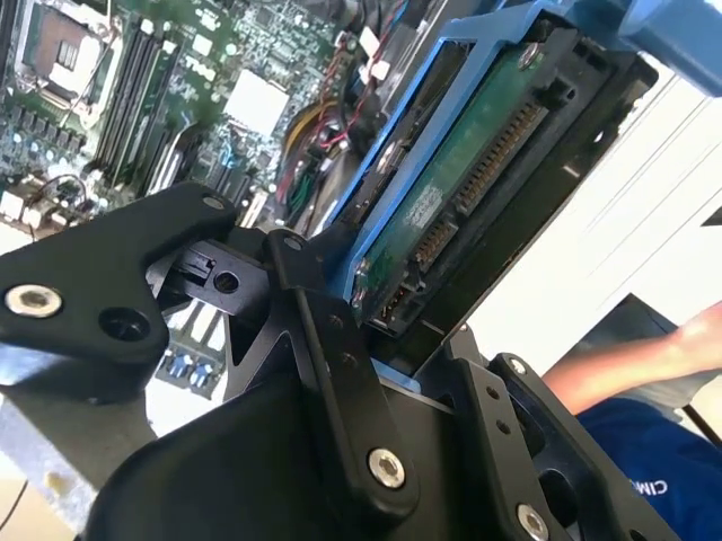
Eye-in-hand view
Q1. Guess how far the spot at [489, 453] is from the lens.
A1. 3 inches

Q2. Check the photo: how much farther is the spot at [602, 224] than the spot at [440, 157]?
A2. 14 inches

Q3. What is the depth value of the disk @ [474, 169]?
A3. 4 inches

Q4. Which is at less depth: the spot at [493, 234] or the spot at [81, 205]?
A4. the spot at [493, 234]

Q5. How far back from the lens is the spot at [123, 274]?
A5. 3 inches

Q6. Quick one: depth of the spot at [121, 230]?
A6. 3 inches

